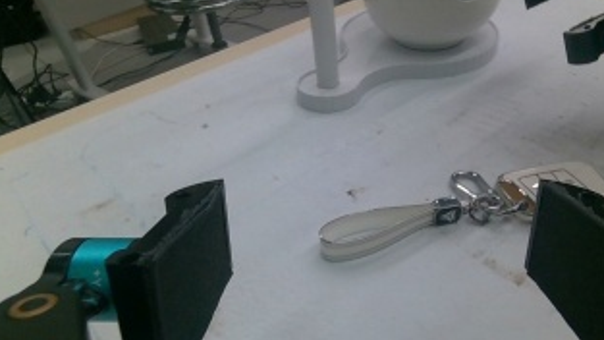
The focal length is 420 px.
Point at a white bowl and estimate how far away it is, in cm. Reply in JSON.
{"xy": [419, 12], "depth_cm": 37.3}
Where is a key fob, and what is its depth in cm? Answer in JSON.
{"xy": [516, 186], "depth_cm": 26.5}
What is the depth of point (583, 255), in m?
0.09
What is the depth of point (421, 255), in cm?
24.9
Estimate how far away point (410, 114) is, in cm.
36.0
